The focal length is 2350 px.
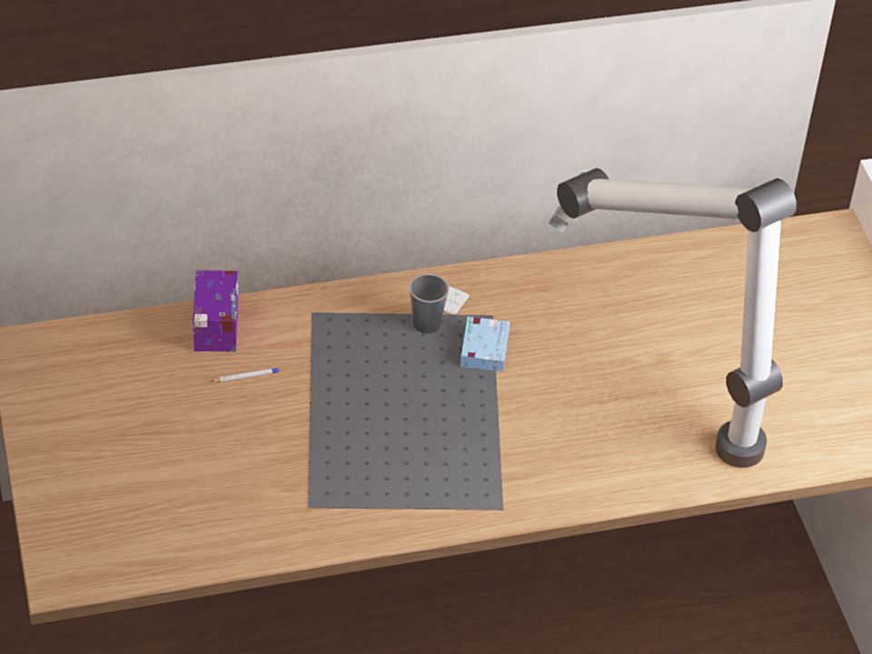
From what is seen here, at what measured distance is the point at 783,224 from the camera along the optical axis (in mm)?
4104

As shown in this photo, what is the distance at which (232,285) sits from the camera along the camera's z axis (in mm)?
3837

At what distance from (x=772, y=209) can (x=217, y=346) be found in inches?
38.33

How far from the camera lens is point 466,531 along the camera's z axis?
3.602 metres

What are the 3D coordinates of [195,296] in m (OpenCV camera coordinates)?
(-0.391, -0.049, 3.816)

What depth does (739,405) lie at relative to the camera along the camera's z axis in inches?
142.59

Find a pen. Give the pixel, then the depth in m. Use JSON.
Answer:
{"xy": [247, 375], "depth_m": 3.794}

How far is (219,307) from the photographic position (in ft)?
12.473

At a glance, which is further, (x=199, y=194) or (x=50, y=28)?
(x=50, y=28)

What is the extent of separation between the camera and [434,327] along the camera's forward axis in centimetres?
387.5

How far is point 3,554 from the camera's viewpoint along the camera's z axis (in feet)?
14.716

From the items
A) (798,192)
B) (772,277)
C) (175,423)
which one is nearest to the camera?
(772,277)

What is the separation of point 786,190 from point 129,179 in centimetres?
122.5

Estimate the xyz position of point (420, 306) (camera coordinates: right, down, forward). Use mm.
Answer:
(-26, -33, 3830)

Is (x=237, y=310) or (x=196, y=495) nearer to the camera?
(x=196, y=495)

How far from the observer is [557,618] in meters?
4.442

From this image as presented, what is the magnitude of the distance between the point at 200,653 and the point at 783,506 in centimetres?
119.3

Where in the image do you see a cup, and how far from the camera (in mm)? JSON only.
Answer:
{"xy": [428, 302], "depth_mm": 3816}

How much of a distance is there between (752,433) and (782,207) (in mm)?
449
